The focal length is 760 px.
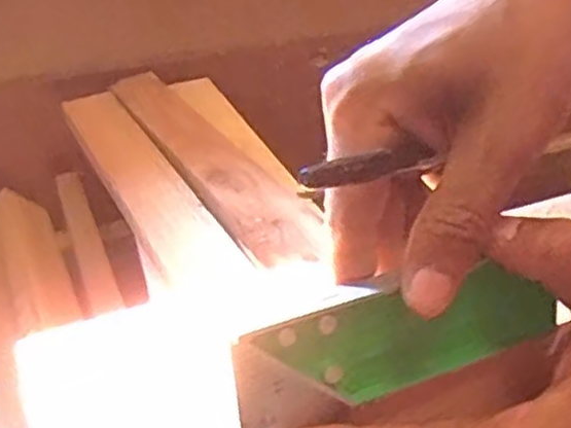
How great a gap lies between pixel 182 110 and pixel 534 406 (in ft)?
3.073

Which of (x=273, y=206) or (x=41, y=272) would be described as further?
(x=41, y=272)

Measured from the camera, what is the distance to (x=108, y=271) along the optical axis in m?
1.121

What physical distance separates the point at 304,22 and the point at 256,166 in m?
1.049

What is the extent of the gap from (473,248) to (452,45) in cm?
6.5

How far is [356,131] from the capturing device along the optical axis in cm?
24.7

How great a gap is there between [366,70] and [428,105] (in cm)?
2.3

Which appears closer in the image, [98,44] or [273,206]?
[273,206]

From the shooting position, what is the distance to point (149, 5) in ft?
5.504

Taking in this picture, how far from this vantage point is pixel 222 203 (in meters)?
0.878

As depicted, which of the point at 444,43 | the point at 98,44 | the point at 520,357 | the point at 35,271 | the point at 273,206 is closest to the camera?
the point at 444,43

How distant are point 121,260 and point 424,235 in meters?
0.958

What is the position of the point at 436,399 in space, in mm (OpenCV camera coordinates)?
(56, 69, 282)

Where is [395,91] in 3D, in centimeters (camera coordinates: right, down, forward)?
(3.5, -3.9, 24.3)

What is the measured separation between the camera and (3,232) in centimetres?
110.6

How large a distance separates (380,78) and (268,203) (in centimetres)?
63.4

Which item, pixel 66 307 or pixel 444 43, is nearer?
pixel 444 43

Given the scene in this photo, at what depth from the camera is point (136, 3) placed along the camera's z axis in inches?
64.00

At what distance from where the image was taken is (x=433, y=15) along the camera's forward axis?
9.90 inches

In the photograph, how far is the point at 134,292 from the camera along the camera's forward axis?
3.720 feet

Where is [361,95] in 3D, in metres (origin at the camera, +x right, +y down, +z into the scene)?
(0.024, -0.038, 0.244)

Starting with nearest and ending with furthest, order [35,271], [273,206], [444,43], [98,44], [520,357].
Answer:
[444,43] → [520,357] → [273,206] → [35,271] → [98,44]

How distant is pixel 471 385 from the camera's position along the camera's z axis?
0.931 feet
